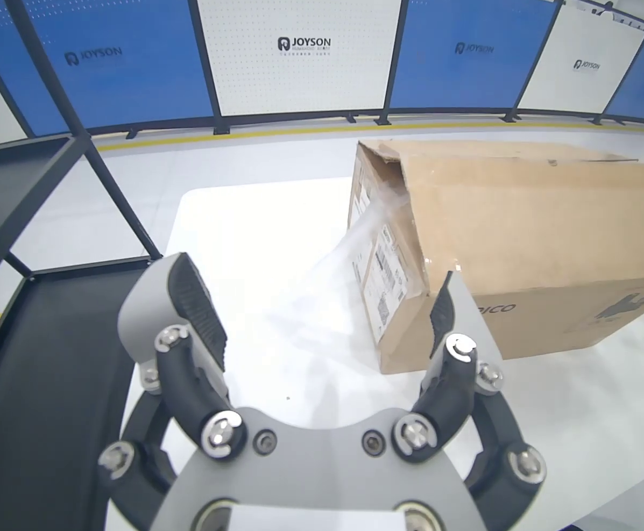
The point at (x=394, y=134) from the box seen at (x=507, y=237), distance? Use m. 2.46
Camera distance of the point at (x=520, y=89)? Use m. 2.35
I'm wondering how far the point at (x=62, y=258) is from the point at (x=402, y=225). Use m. 1.62
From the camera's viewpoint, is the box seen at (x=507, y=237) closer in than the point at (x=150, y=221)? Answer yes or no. Yes
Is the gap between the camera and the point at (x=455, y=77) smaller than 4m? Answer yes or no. Yes
